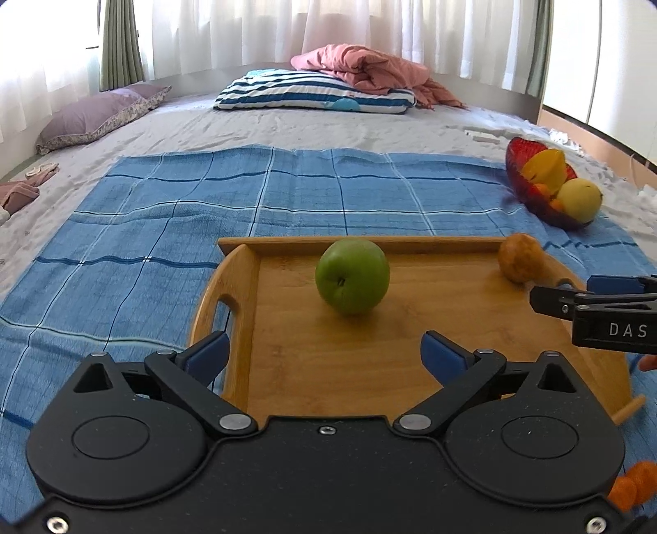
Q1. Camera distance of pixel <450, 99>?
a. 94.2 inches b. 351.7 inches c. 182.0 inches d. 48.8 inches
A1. d.

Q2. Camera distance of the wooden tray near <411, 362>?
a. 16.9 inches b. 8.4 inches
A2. b.

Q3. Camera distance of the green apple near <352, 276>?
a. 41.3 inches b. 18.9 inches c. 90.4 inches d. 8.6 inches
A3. d.

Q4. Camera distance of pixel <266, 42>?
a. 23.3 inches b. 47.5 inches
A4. b.

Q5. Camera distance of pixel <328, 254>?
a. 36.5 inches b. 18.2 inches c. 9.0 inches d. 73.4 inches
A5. c.

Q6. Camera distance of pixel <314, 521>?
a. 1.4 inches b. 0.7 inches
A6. a.

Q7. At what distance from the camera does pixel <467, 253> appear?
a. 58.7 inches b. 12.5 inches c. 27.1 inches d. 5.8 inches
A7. b.

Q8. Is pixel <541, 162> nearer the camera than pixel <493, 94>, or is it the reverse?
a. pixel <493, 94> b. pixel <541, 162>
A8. b.

